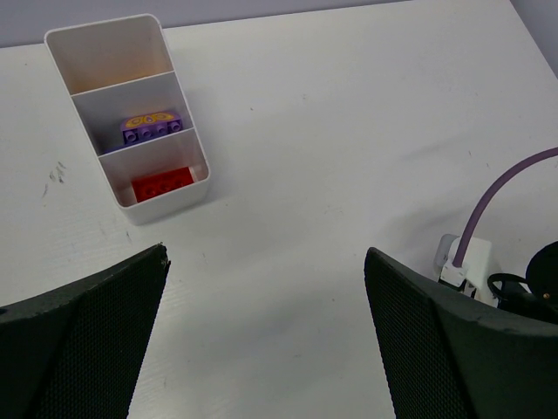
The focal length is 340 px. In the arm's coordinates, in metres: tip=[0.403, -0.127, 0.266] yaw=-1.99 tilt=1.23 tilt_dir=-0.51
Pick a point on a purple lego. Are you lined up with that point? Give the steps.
Purple lego: pixel (140, 128)
Spot straight below the gripper: (220, 299)
Offset right in the picture: about -0.098 m
Offset up in the picture: about 0.162 m
Picture right, in the arm's axes = (cos(yaw), sin(yaw)) = (cos(-1.99), sin(-1.99)) = (-0.407, -0.913)
Picture up, in the arm's axes = (-sin(yaw), cos(yaw)) = (0.913, -0.407)
Move = offset right * picture right + offset up * picture up = -0.098 * (-0.407, -0.913) + 0.162 * (0.913, -0.407) = (0.188, 0.024) m
Goal = tip + move = (0.403, -0.127) + (0.188, 0.024) = (0.591, -0.103) m
Length of the move = sqrt(0.188^2 + 0.024^2) = 0.190 m
Lined up (within 0.02 m)? 0.190 >= 0.02, so no
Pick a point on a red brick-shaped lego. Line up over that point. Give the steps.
Red brick-shaped lego: pixel (150, 187)
Spot straight below the gripper: (220, 299)
Offset right in the picture: about -0.087 m
Offset up in the picture: about 0.117 m
Picture right, in the arm's axes = (cos(yaw), sin(yaw)) = (cos(-1.99), sin(-1.99)) = (-0.407, -0.913)
Picture up, in the arm's axes = (-sin(yaw), cos(yaw)) = (0.913, -0.407)
Move = offset right * picture right + offset up * picture up = -0.087 * (-0.407, -0.913) + 0.117 * (0.913, -0.407) = (0.142, 0.032) m
Goal = tip + move = (0.403, -0.127) + (0.142, 0.032) = (0.545, -0.095) m
Length of the move = sqrt(0.142^2 + 0.032^2) = 0.146 m
Already lined up (within 0.02 m)? 0.146 >= 0.02, so no
